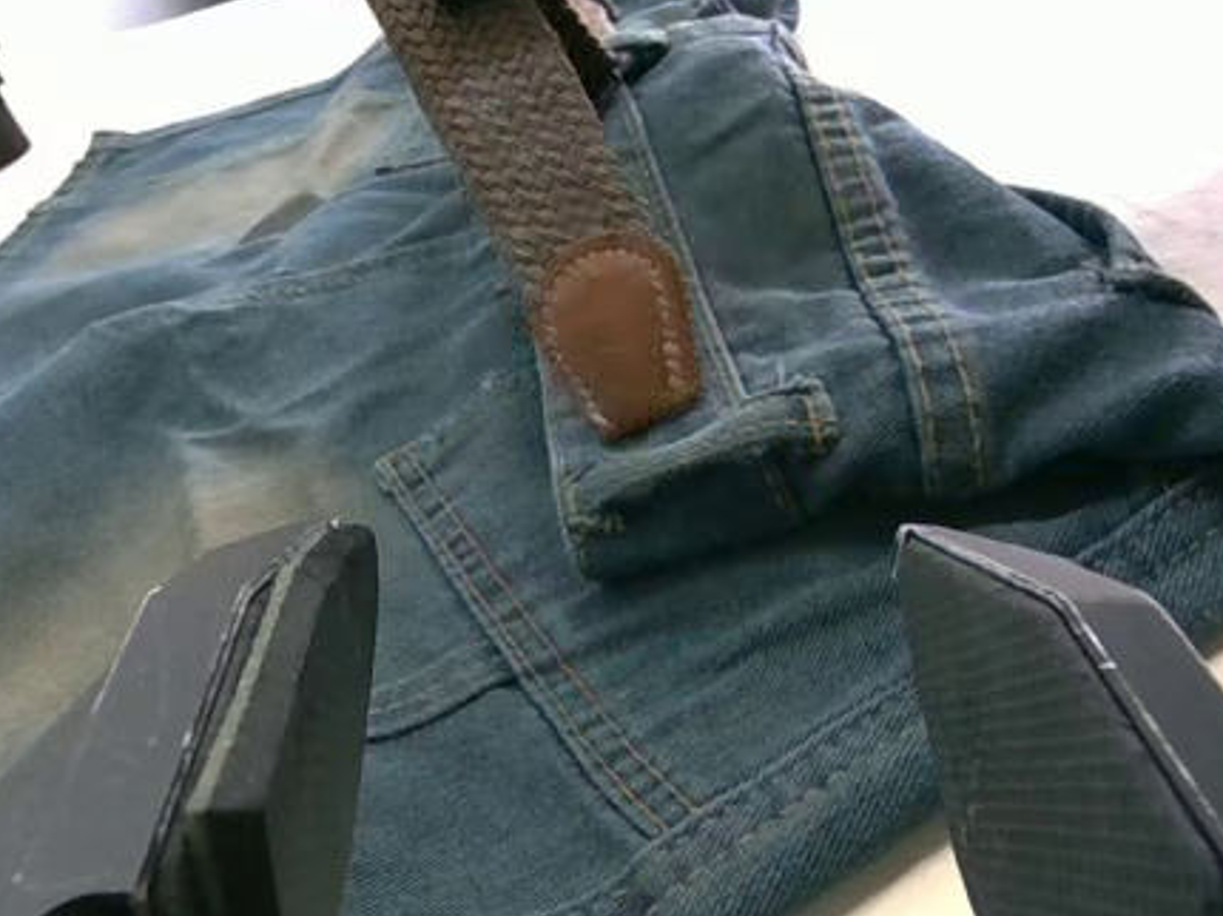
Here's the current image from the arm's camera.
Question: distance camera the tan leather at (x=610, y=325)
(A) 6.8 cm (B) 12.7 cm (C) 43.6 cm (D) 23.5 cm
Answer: D

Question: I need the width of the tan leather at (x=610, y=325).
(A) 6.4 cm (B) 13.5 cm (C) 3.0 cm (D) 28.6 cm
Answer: C

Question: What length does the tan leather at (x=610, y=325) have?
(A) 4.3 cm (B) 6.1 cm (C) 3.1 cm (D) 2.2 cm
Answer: A

